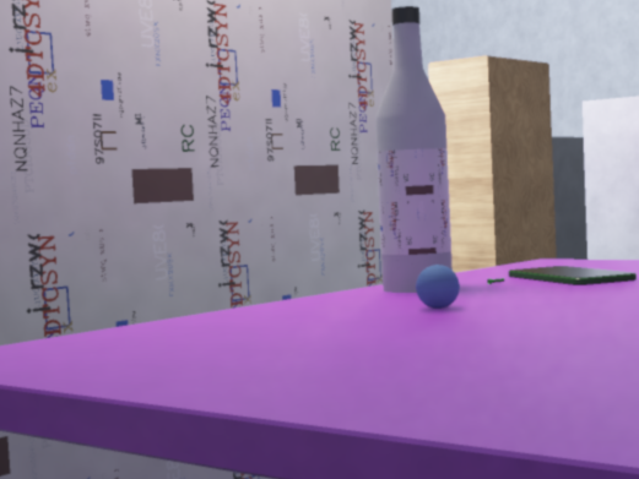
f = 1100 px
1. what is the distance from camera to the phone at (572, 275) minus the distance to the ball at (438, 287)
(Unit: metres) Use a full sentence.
Taking the ball at (438, 287) as the reference, the phone at (572, 275) is farther away by 0.198 m.
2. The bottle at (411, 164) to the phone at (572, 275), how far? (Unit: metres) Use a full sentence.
A straight line from the bottle at (411, 164) to the phone at (572, 275) would be 0.212 m long.
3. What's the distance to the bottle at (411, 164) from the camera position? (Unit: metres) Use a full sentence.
From the lens, the bottle at (411, 164) is about 1.144 m away.
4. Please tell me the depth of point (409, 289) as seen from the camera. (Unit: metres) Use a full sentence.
From the lens, point (409, 289) is about 1.152 m away.
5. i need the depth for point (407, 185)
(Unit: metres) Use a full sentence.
Measured from the camera, point (407, 185) is 1.146 m away.
